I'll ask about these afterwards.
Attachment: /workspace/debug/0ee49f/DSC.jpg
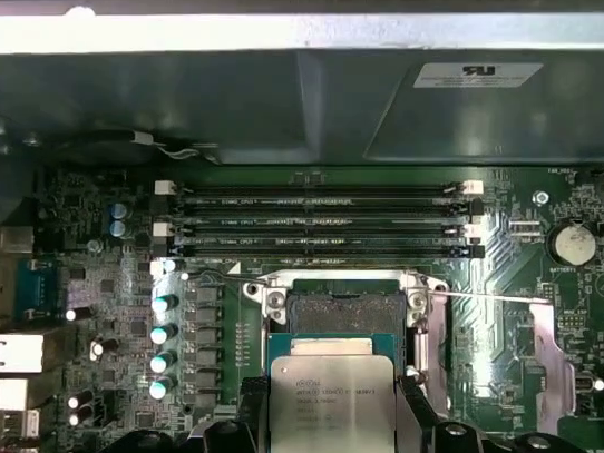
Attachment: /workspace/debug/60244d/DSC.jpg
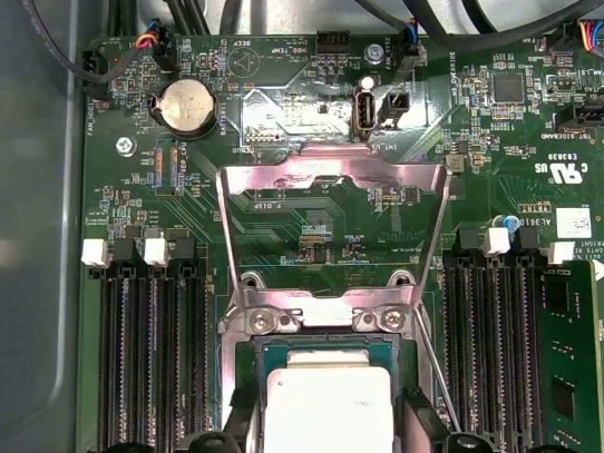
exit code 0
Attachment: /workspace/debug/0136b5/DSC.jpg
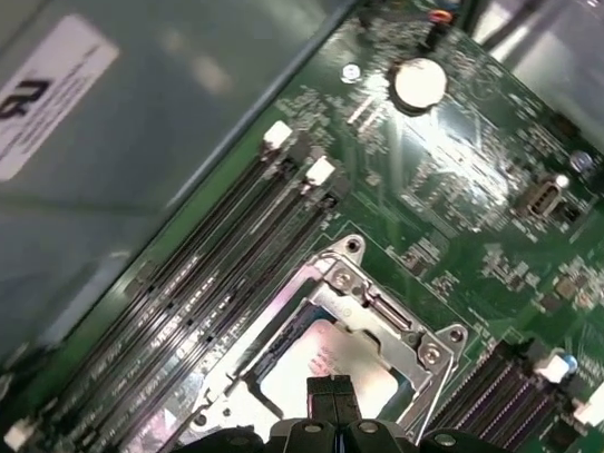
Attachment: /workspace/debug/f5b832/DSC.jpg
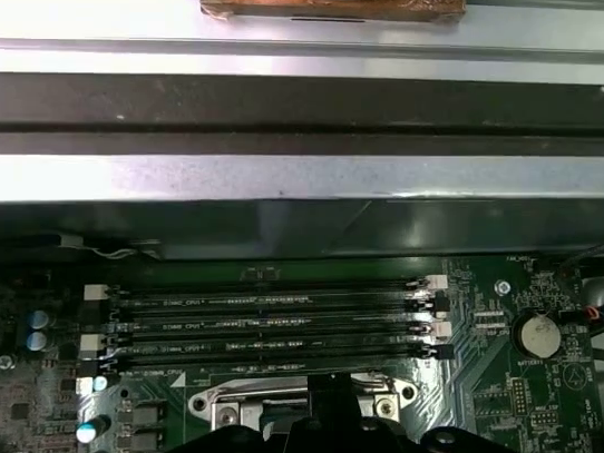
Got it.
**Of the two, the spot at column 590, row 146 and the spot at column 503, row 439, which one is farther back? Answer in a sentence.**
Between the spot at column 503, row 439 and the spot at column 590, row 146, the one that lies farther from the camera is the spot at column 503, row 439.

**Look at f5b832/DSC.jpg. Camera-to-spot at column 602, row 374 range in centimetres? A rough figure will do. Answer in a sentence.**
The range from the camera to the spot at column 602, row 374 is 23cm.

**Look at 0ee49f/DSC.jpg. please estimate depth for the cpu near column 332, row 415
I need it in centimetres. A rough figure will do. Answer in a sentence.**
The cpu near column 332, row 415 appears at a camera distance of 15cm.

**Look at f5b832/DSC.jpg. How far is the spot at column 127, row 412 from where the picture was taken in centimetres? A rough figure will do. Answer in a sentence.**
The camera is separated from the spot at column 127, row 412 by 19cm.

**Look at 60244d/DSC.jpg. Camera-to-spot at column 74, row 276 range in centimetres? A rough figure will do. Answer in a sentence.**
Measured from the camera, the spot at column 74, row 276 is 16cm away.

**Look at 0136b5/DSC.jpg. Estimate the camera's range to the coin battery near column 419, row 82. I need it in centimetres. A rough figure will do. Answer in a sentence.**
The depth of the coin battery near column 419, row 82 is 17cm.

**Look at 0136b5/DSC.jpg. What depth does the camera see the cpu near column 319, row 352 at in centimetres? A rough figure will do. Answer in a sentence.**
The camera is separated from the cpu near column 319, row 352 by 17cm.

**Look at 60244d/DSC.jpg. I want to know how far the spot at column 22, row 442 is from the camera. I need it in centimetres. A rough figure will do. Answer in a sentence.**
From the lens, the spot at column 22, row 442 is about 13cm away.

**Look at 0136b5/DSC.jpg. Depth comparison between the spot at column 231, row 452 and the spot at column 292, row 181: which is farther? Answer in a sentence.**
Ranking the spot at column 231, row 452 and the spot at column 292, row 181 by depth, the farther comes out as the spot at column 292, row 181.

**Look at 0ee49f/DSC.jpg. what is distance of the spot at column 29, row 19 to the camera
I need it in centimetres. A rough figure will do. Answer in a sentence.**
In camera coordinates, the spot at column 29, row 19 has a depth of 8cm.

